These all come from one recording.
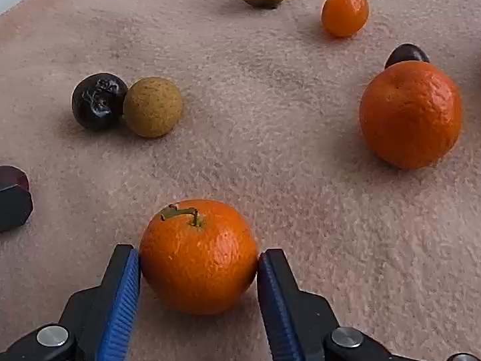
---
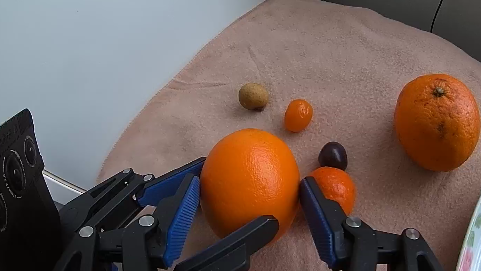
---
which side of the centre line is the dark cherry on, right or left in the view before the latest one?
left
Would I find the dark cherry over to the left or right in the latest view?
right
